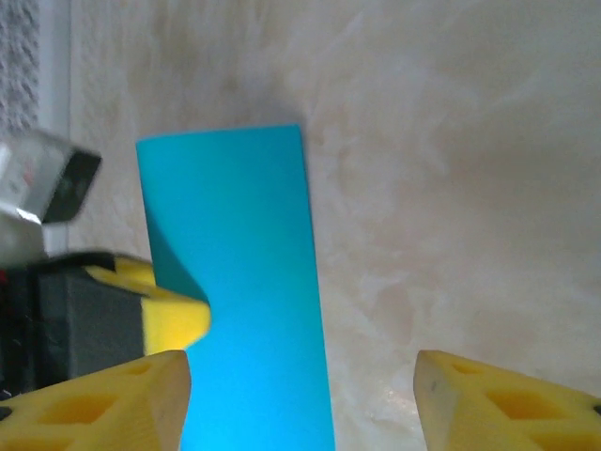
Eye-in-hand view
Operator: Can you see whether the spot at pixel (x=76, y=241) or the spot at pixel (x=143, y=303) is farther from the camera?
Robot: The spot at pixel (x=76, y=241).
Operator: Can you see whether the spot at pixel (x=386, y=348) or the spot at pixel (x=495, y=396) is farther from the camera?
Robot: The spot at pixel (x=386, y=348).
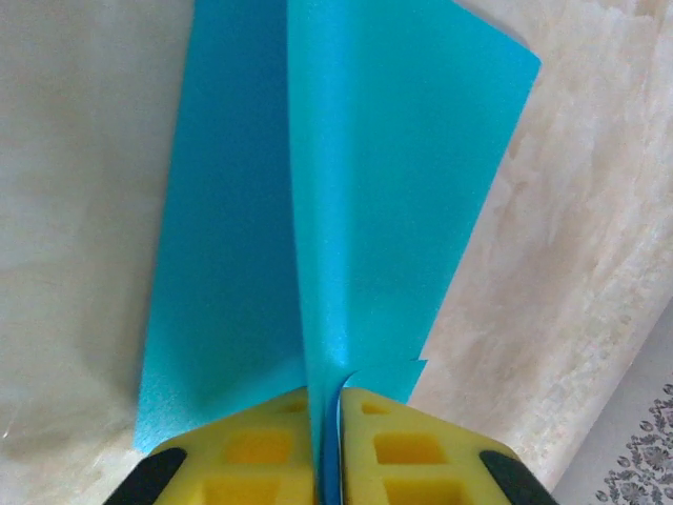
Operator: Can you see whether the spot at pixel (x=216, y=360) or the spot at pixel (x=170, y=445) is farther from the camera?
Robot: The spot at pixel (x=216, y=360).
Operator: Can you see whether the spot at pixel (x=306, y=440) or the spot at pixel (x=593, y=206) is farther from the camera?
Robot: The spot at pixel (x=593, y=206).
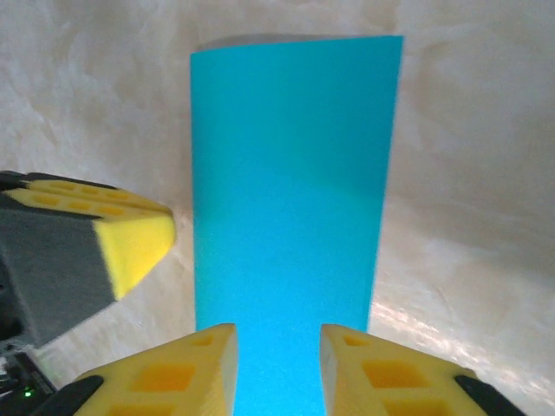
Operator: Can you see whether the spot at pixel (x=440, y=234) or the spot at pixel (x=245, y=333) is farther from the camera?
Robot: The spot at pixel (x=245, y=333).
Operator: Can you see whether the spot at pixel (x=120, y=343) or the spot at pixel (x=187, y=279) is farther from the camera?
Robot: The spot at pixel (x=120, y=343).
